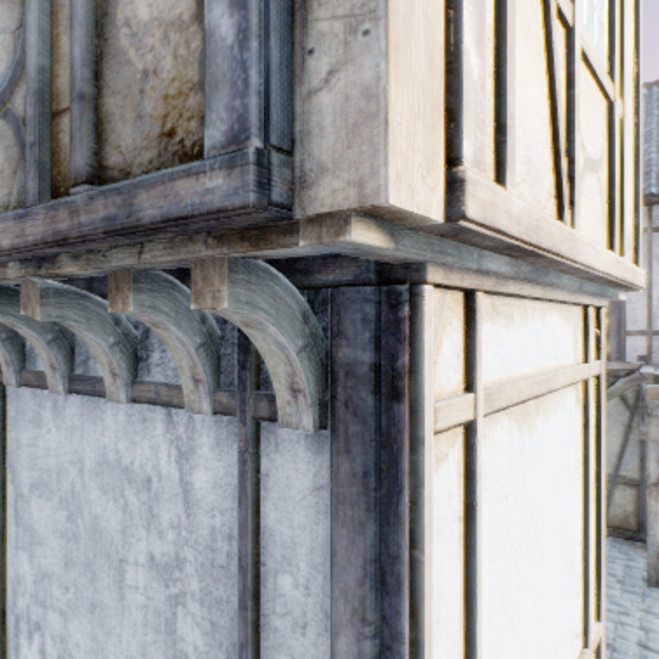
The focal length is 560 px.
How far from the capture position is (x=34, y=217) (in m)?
1.72

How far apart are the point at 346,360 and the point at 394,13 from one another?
965mm

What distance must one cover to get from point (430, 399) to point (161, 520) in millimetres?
1335

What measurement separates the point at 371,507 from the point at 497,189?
3.27 ft

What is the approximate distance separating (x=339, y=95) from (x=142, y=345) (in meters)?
1.57

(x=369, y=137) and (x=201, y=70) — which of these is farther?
(x=201, y=70)

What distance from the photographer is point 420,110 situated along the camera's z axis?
51.2 inches

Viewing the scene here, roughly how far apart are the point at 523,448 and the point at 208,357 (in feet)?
4.99

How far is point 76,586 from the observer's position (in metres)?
2.72

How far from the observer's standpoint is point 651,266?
10.1 meters

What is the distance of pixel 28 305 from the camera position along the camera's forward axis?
2.10m

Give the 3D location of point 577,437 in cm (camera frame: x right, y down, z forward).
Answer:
(151, 67, 360)

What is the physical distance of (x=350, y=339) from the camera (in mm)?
1764

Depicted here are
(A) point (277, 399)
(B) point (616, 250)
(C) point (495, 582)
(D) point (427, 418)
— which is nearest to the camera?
(D) point (427, 418)

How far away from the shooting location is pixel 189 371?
6.96ft

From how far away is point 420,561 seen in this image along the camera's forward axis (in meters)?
1.70

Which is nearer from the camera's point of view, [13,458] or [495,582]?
[495,582]

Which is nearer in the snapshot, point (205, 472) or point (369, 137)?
point (369, 137)

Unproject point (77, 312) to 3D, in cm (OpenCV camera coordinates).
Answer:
(-103, -7, 218)

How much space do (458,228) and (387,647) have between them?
4.18ft

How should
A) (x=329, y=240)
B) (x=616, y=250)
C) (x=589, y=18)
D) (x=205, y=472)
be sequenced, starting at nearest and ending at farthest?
(x=329, y=240), (x=205, y=472), (x=589, y=18), (x=616, y=250)

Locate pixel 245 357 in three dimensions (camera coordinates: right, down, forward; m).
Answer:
(-0.31, 0.10, 2.01)

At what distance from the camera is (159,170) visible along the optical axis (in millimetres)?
1440
